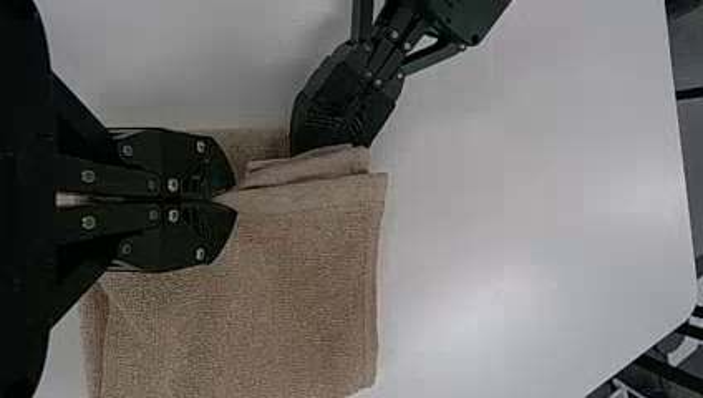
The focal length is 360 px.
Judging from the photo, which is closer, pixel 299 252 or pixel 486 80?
pixel 299 252

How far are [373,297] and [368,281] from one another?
0.050 feet

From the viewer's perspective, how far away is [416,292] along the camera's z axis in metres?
0.331

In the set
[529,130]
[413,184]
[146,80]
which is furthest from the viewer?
[529,130]

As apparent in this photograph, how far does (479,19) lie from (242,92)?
0.170 m

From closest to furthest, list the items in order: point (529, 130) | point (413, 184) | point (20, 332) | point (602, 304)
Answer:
point (20, 332)
point (413, 184)
point (529, 130)
point (602, 304)

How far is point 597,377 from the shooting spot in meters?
0.438

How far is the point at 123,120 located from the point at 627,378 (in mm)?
2358

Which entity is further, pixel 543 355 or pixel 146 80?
pixel 543 355

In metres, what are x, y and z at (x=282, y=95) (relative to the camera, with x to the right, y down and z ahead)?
(-0.056, -0.078, 0.273)

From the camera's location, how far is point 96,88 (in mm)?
230

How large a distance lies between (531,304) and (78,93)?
17.23 inches

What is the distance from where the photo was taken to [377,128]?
251mm

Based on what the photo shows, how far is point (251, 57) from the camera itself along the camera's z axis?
26.3cm

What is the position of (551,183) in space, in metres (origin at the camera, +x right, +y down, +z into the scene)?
(0.208, -0.015, 0.383)

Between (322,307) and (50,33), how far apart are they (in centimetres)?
24.6

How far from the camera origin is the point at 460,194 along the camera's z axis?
34.0 cm

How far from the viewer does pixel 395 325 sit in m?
0.325

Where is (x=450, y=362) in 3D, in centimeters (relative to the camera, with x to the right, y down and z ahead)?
(9.1, 16.2, 35.1)

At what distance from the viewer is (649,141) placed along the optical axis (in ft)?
1.439

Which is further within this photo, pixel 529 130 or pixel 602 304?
pixel 602 304

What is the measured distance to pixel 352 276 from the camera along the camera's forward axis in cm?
26.5

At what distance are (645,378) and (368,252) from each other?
2.335 meters
